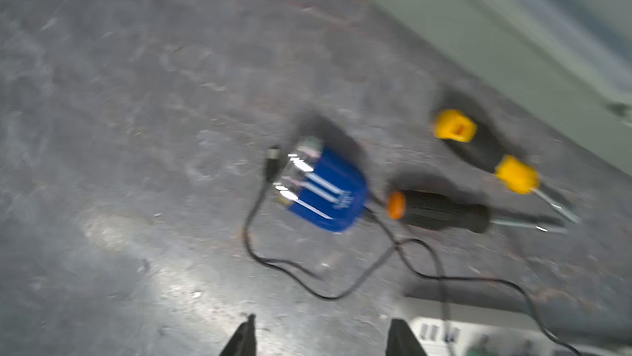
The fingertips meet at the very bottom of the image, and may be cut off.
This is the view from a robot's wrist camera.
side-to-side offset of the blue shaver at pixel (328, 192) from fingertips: right 0.7 centimeters
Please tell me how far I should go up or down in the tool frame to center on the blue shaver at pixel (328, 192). down 2.8 centimeters
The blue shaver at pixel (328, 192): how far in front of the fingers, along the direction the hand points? ~13.2 centimeters
